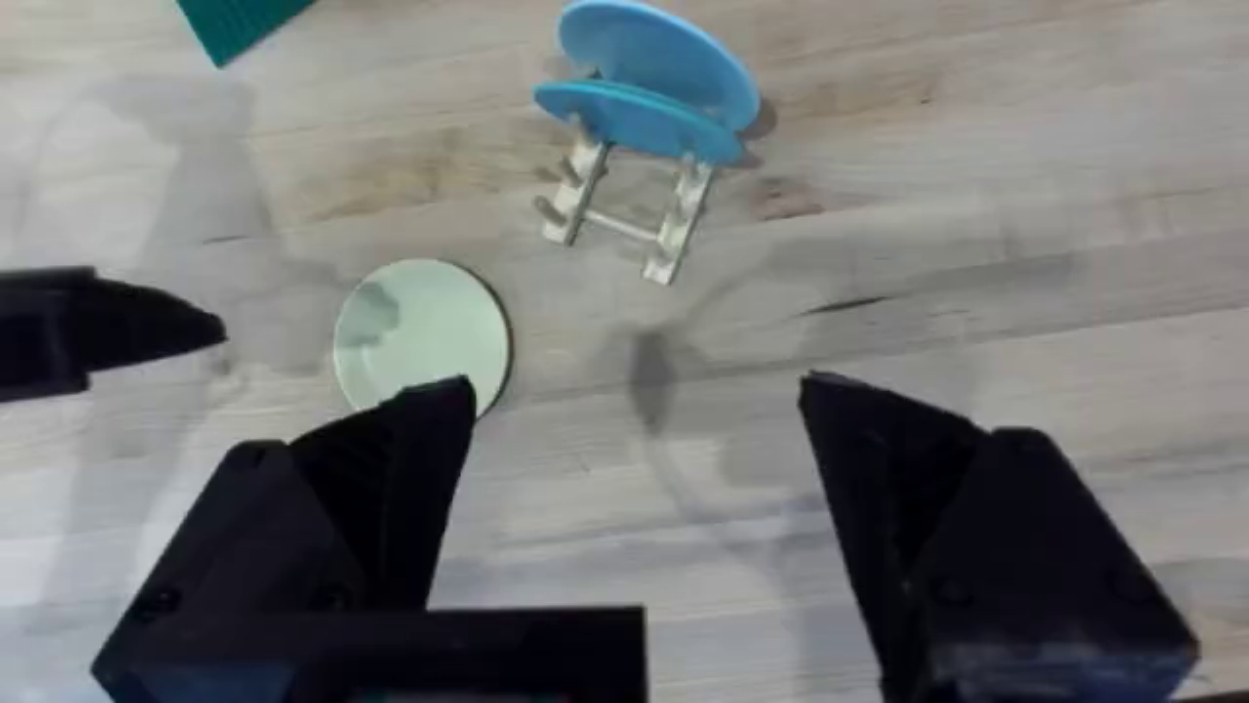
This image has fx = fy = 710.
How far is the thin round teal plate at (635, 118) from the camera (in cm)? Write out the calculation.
True span ≈ 10.7 cm
Opposite edges: (535, 90), (740, 146)
Apparent span = √((740 − 535)² + (146 − 90)²) = 213 px
Depth = focal length × true span ÷ apparent span = 710 × 10.7 ÷ 213 = 35.7 cm
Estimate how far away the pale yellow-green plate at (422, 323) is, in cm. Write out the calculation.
True span ≈ 11.4 cm
Opposite edges: (336, 331), (508, 342)
Apparent span = √((508 − 336)² + (342 − 331)²) = 172 px
Depth = focal length × true span ÷ apparent span = 710 × 11.4 ÷ 172 = 47.1 cm
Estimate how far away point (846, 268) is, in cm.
43.2
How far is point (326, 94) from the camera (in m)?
0.468
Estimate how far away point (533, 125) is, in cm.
45.3
